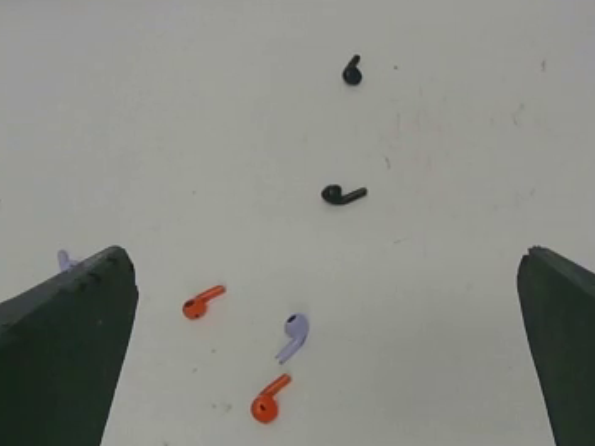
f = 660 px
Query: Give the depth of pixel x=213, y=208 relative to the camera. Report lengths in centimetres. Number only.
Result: 49.8
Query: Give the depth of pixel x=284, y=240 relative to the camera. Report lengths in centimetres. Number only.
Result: 46.9
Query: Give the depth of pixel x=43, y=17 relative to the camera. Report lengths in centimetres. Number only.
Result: 67.3
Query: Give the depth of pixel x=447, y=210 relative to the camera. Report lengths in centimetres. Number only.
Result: 45.3
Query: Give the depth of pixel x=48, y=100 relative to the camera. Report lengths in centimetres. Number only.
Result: 60.2
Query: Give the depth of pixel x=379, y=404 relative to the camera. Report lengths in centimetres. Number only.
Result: 39.5
